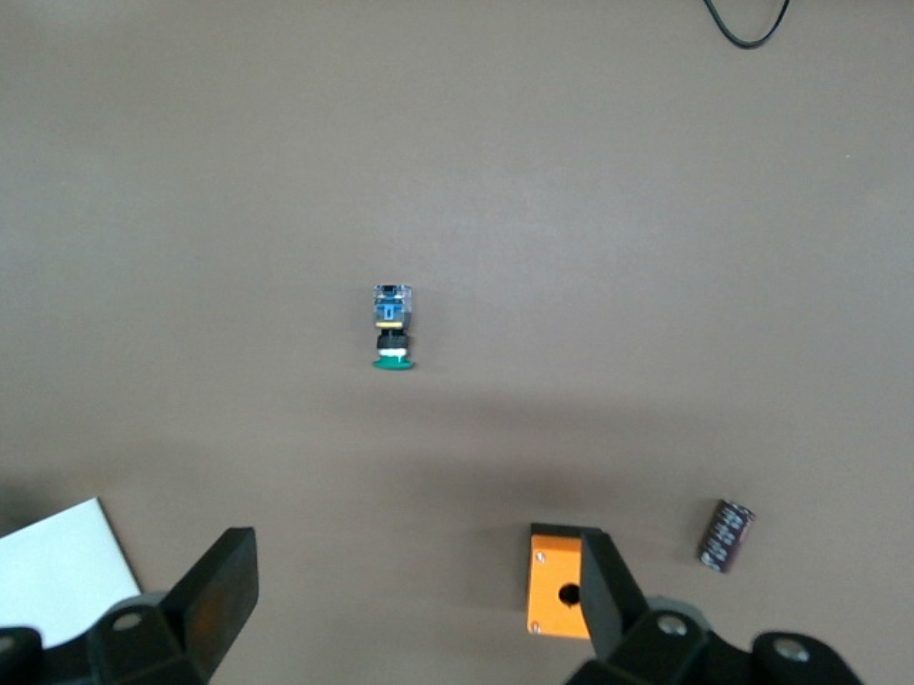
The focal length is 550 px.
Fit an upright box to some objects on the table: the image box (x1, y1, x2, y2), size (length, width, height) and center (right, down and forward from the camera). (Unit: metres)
black cylindrical capacitor: [698, 499, 755, 572]; [0.064, 0.027, 0.029]; [0.251, 0.181, 0.515] m

